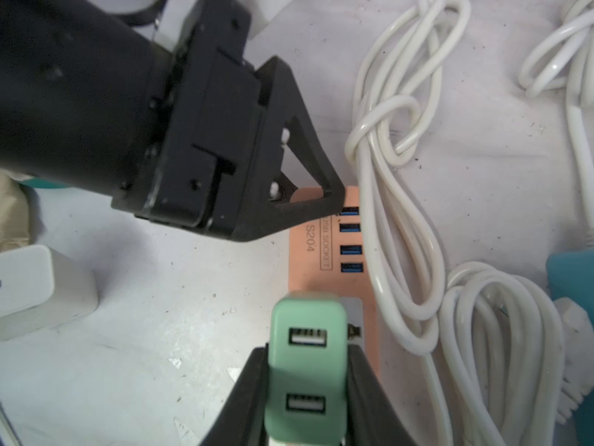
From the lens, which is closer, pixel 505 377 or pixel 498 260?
pixel 505 377

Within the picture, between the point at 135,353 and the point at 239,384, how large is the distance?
13.7 centimetres

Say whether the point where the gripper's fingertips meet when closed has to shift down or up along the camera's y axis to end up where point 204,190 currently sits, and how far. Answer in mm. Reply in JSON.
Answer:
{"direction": "up", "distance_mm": 58}

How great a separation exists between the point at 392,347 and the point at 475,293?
57 mm

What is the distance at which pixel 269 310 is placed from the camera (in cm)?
17.0

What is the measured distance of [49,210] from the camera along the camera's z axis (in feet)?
0.664

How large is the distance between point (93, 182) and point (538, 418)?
0.212 metres

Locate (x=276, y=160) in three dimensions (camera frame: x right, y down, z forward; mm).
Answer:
(-8, -23, 98)

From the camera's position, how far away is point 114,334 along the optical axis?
0.176 m

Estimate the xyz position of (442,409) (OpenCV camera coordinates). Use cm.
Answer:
(8.1, 9.6, 13.8)

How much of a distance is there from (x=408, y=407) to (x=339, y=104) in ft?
0.655

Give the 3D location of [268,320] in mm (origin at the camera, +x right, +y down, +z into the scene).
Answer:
(-19, 60, 169)

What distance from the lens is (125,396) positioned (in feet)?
0.546

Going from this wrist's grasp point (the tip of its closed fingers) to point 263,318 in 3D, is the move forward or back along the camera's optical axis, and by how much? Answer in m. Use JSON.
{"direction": "forward", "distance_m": 0.073}

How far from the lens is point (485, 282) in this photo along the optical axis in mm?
135

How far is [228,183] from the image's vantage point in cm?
8.4

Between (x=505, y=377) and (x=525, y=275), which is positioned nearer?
(x=505, y=377)

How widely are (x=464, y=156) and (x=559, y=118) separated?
7.6 cm

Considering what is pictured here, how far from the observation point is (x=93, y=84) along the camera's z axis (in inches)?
2.77

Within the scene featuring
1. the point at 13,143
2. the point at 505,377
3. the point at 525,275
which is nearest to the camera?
the point at 13,143

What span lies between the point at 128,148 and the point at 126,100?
0.013m

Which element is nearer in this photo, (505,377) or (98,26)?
(98,26)

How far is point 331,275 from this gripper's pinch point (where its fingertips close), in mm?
52

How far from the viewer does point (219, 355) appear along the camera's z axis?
167mm

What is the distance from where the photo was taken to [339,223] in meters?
0.146

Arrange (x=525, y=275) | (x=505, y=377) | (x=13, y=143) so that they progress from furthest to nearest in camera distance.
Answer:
(x=525, y=275) > (x=505, y=377) > (x=13, y=143)

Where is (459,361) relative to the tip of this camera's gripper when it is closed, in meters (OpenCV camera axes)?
(0.081, 0.018, 0.032)
